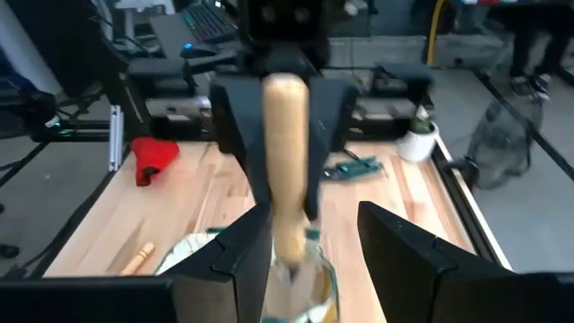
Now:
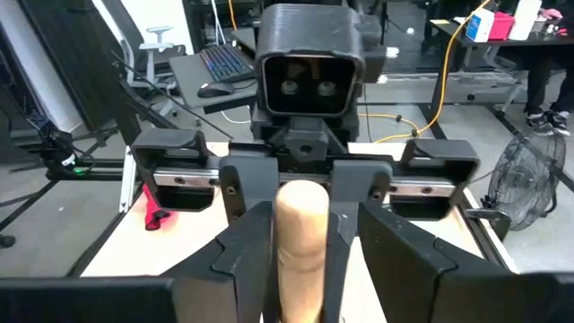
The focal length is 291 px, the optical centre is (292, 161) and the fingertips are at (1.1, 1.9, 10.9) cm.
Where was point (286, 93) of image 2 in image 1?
[266, 20]
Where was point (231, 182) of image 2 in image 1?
[221, 104]
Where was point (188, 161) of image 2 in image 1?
[177, 94]
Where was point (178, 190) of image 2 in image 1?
[169, 126]
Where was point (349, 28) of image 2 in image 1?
out of view
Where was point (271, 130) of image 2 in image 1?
[253, 59]
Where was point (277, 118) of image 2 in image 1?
[258, 49]
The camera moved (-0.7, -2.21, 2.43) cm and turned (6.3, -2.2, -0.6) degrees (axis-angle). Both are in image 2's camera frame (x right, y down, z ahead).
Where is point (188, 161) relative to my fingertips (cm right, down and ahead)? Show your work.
Same point in image 1: (177, 94)
Lens distortion: small
Corrected for the turn = (177, 94) rotated by (-6.3, 2.2, 0.6) degrees = (192, 127)
Shift in y = 127 − 161 = -34 px
Pixels from centre = 127 − 161 = -34 px
Depth = (focal length × move down − pixels from centre × move ahead) / shift = (291 × (-2.21) − (-34) × 2.43) / (-34) = (-643.11 − (-82.62)) / (-34) = -560.49 / (-34) = 16.5 cm
Right of the camera = (x − centre x) × depth / focal length = (188 − 292) × 16.5 / 291 = -5.9 cm
Down from the camera = (y − centre y) × depth / focal length = (161 − 161) × 16.5 / 291 = 0.0 cm
Offset = (right, down, depth) − fingertips = (-5.9, 0.0, 16.5) − (1.1, 1.9, 10.9) = (-7.0, -1.9, 5.6) cm
Would closing now pinch that exact spot? no
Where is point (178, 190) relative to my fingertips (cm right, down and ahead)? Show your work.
Same point in image 1: (169, 126)
Lens distortion: small
Corrected for the turn = (169, 126) rotated by (-6.3, 2.2, 0.6) degrees = (183, 157)
Shift in y = 157 − 190 = -33 px
Pixels from centre = 157 − 161 = -4 px
Depth = (focal length × move down − pixels from centre × move ahead) / shift = (291 × (-2.21) − (-4) × 2.43) / (-33) = (-643.11 − (-9.72)) / (-33) = -633.39 / (-33) = 19.2 cm
Right of the camera = (x − centre x) × depth / focal length = (178 − 292) × 19.2 / 291 = -7.5 cm
Down from the camera = (y − centre y) × depth / focal length = (190 − 161) × 19.2 / 291 = 1.9 cm
Offset = (right, down, depth) − fingertips = (-7.5, 1.9, 19.2) − (1.1, 1.9, 10.9) = (-8.6, 0.0, 8.3) cm
Would closing now pinch that exact spot? no
